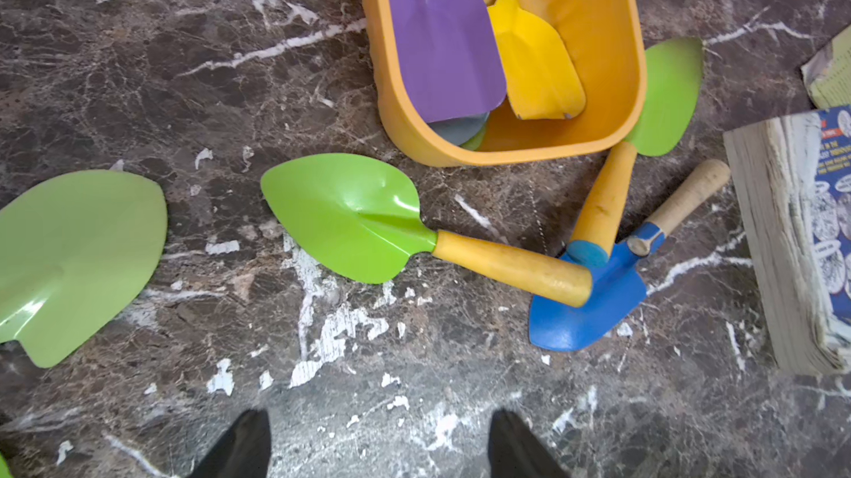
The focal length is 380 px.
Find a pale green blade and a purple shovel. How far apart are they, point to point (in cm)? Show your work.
Pale green blade: at (674, 59), depth ≈ 30.9 cm
Purple shovel: at (450, 61), depth ≈ 23.8 cm
Gap in the image plane ≈ 19.7 cm
Depth gap = 30.9 − 23.8 = 7.1 cm
Distance = √(gap in the image plane² + depth gap²) = √(19.7² + 7.1²) = 20.9 cm
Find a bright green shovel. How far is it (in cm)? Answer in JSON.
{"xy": [54, 265], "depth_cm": 19.7}
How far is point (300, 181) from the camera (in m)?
0.225
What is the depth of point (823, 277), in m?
0.308
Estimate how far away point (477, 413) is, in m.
0.256
